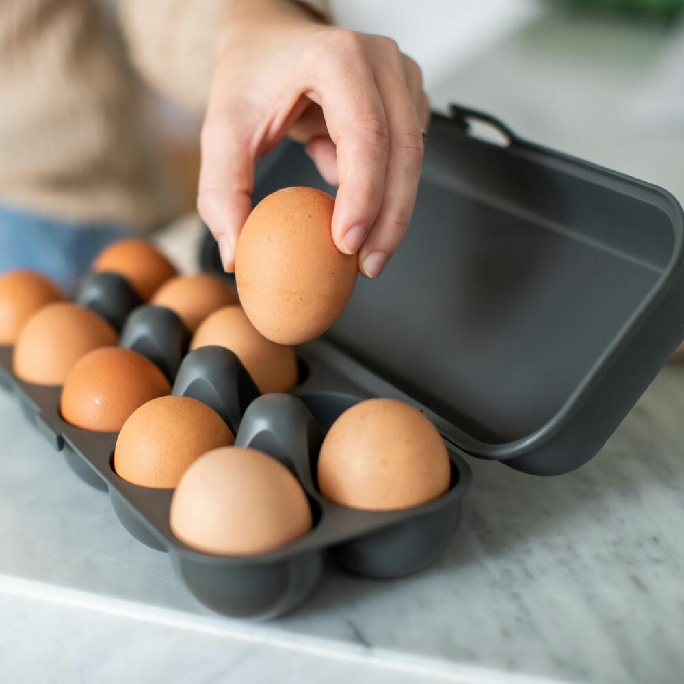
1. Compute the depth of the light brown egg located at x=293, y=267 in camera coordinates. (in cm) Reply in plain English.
In camera coordinates, the light brown egg located at x=293, y=267 has a depth of 38 cm.
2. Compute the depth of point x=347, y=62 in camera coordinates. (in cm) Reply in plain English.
In camera coordinates, point x=347, y=62 has a depth of 40 cm.
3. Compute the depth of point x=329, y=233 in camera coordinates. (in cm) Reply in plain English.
In camera coordinates, point x=329, y=233 has a depth of 38 cm.
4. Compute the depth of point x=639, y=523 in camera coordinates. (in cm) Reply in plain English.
In camera coordinates, point x=639, y=523 has a depth of 40 cm.
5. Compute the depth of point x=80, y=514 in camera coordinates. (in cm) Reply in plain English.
In camera coordinates, point x=80, y=514 has a depth of 41 cm.
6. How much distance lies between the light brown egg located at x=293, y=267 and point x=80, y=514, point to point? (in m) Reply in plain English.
The actual distance between the light brown egg located at x=293, y=267 and point x=80, y=514 is close to 0.13 m.
